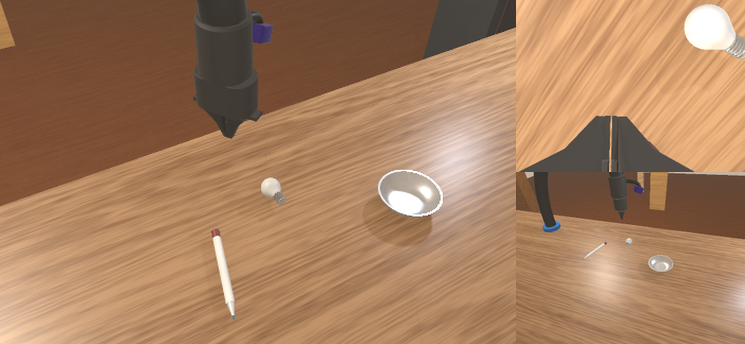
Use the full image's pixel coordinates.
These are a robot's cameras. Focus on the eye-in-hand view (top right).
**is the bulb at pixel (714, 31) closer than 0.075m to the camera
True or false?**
false

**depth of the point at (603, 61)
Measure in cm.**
22.4cm

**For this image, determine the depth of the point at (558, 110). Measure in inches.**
9.5in

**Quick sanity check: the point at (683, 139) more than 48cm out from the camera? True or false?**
false

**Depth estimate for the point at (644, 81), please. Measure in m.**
0.233m

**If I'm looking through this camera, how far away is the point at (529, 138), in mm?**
252mm

